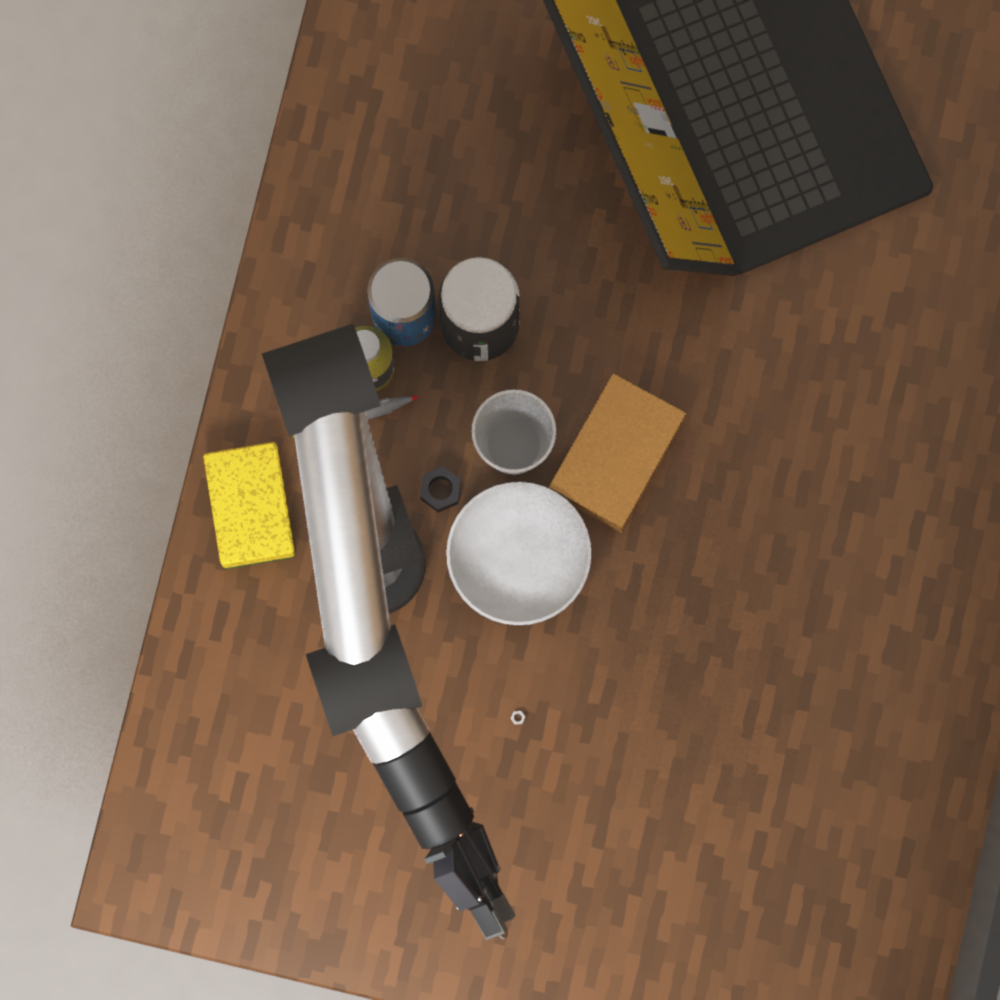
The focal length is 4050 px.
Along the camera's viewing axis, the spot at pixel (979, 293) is four hundred fourteen centimetres out.
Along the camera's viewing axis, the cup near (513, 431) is four hundred eleven centimetres out.
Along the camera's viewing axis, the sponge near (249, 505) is four hundred seven centimetres out.
